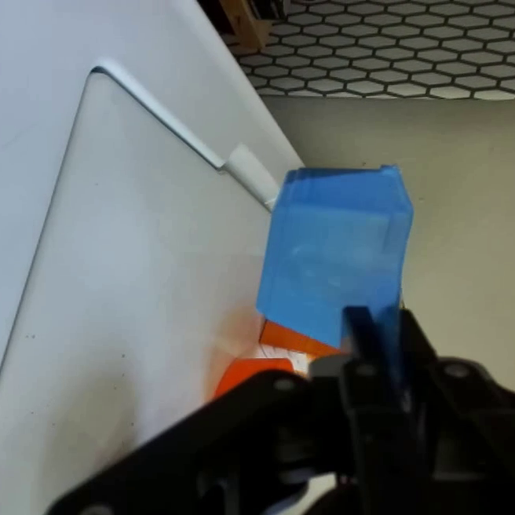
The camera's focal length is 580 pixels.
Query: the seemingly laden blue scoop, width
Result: 4.3 cm
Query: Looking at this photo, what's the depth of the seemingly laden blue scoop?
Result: 17.6 cm
